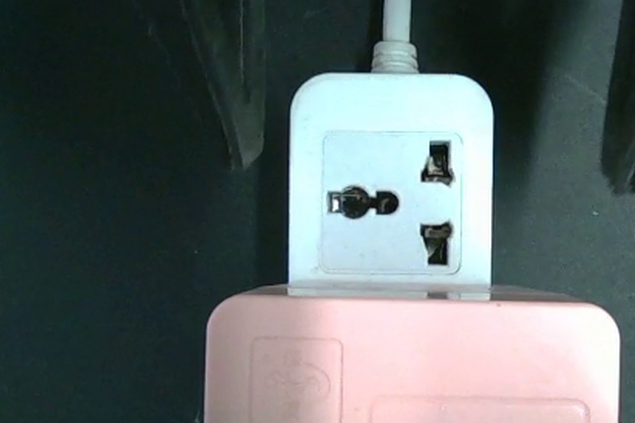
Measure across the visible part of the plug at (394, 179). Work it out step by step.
True size ≈ 4.7 cm
Edge pixels: (291, 179), (492, 179)
Apparent size = 492 - 291 = 201 px
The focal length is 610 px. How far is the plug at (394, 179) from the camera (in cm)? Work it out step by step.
Depth = focal length × true size / apparent size = 610 × 4.7 / 201 = 14.3 cm
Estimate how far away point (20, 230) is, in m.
0.178
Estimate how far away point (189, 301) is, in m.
0.178
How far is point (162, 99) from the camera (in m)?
0.176
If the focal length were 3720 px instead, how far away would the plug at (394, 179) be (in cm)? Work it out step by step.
Depth = focal length × true size / apparent size = 3720 × 4.7 / 201 = 87.0 cm
